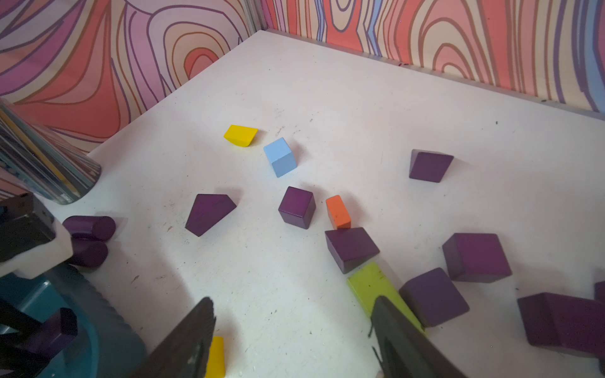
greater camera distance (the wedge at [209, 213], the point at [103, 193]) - the point at [103, 193]
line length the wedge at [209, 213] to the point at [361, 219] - 176 millimetres
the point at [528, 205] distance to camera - 200 millimetres
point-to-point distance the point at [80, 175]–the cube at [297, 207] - 383 millimetres
